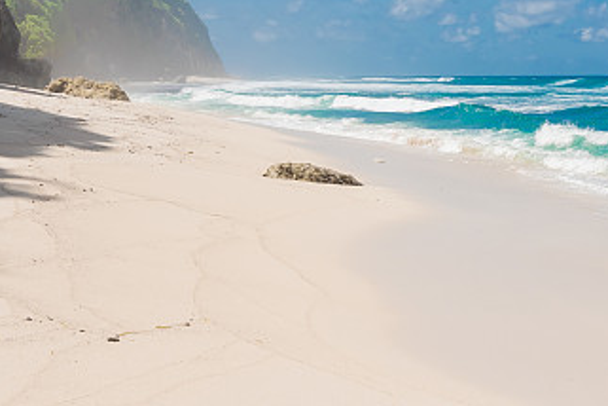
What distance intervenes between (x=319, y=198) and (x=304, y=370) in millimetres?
5106

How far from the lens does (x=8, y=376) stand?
299 cm

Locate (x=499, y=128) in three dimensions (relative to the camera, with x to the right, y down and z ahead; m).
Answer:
(7.31, -2.80, 24.53)

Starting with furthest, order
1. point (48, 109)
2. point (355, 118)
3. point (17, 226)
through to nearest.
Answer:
point (355, 118), point (48, 109), point (17, 226)

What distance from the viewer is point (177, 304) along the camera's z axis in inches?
164

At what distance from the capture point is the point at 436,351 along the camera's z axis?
156 inches

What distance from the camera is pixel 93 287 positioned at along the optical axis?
4237mm

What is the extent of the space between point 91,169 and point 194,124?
9.86 meters

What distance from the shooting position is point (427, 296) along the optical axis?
5015 mm

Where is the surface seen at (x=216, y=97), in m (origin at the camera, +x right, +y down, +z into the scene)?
(-5.03, -6.52, 42.38)

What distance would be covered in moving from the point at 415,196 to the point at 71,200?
5.00m

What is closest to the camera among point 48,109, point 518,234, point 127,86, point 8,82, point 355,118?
point 518,234

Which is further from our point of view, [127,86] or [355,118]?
[127,86]

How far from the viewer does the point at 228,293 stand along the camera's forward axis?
450cm

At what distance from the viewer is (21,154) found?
8027mm

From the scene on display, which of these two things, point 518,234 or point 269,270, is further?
point 518,234

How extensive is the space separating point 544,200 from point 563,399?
6996 millimetres

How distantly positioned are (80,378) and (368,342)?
1617 millimetres

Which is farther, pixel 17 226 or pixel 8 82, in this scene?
pixel 8 82

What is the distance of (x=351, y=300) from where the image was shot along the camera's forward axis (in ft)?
15.8

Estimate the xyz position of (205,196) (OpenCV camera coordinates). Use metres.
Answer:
(-0.97, -0.10, 7.39)

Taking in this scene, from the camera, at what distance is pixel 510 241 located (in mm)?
6858

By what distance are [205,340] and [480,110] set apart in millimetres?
30635
